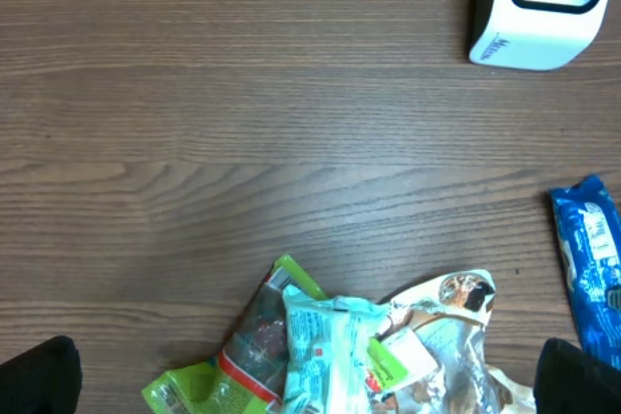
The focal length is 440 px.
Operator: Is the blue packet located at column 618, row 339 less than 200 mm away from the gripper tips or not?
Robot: no
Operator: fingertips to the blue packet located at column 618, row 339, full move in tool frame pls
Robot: 268 mm right, then 187 mm down, then 208 mm forward
